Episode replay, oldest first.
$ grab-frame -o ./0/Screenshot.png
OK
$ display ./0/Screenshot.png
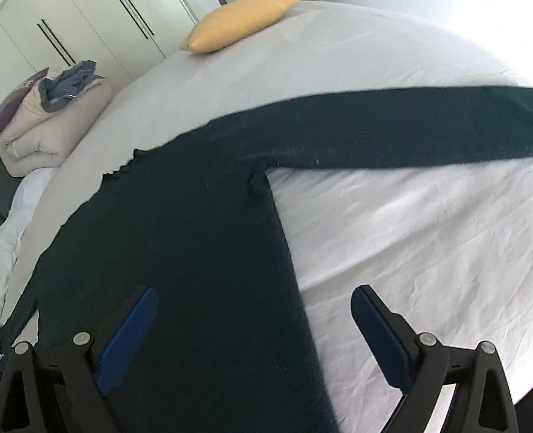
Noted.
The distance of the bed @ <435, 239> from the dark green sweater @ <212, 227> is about 8 inches.
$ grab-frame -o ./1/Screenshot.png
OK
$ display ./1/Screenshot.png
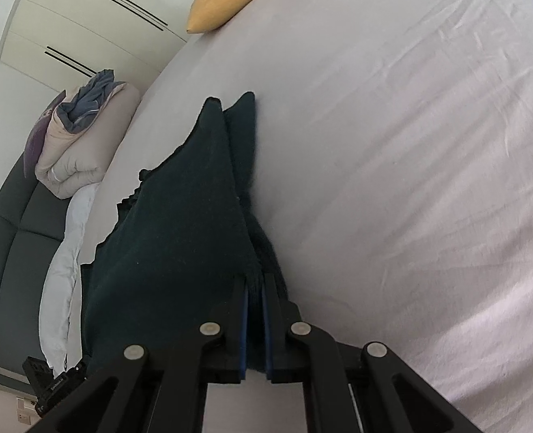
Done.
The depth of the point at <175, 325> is 6 inches.
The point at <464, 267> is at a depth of 3 inches.
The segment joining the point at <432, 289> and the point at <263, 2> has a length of 24 inches.
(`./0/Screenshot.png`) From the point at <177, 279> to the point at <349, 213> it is 7 inches.
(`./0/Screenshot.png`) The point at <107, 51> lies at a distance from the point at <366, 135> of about 98 inches.
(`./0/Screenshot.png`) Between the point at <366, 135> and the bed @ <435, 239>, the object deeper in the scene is the point at <366, 135>.
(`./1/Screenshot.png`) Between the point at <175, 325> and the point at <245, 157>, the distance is 5 inches.
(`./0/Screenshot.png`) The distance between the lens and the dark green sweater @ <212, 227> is 10 inches.
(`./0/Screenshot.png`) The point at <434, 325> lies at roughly 5 inches from the camera.
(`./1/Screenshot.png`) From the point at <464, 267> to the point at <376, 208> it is 2 inches.
